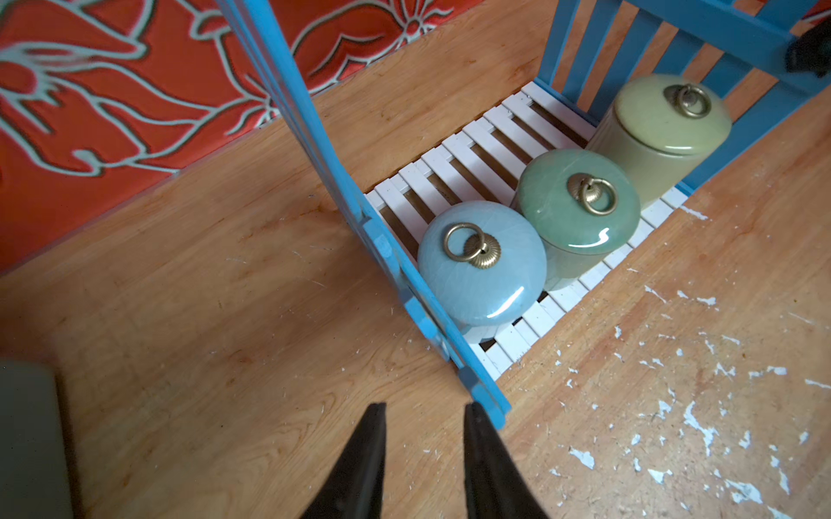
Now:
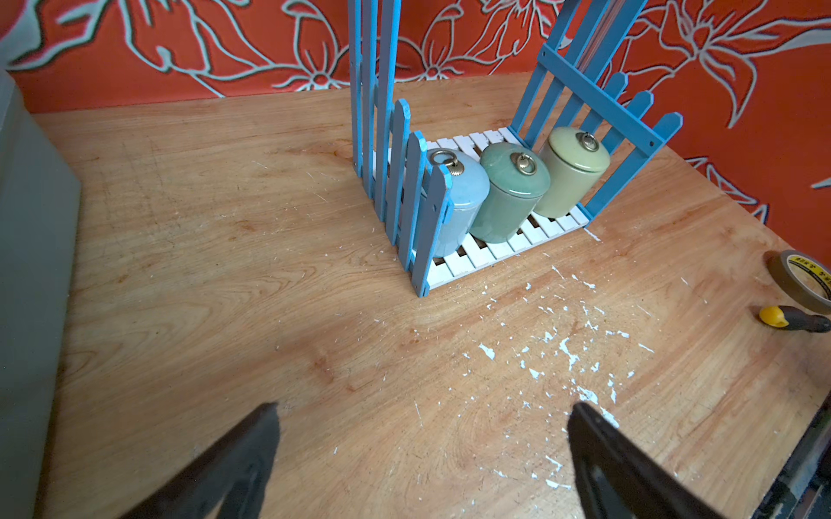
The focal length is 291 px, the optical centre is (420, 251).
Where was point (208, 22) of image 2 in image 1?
[113, 96]
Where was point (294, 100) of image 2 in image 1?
[255, 146]
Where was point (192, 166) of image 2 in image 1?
[164, 291]
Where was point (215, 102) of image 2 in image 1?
[167, 188]
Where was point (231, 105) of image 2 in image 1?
[185, 184]
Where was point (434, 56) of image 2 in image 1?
[409, 5]
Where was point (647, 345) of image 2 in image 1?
[819, 379]
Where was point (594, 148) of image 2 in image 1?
[701, 111]
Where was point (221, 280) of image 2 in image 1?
[231, 448]
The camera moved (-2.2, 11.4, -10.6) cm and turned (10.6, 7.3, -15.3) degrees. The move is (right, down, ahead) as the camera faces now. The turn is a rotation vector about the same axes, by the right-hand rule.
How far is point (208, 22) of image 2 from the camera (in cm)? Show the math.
In image 1: (113, 96)
Lens distortion: small, but non-square pixels can throw off triangulation
Depth ≈ 39.3 cm
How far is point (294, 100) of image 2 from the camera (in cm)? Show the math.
In image 1: (255, 146)
Lens distortion: small, but non-square pixels can throw off triangulation
Depth ≈ 47.0 cm
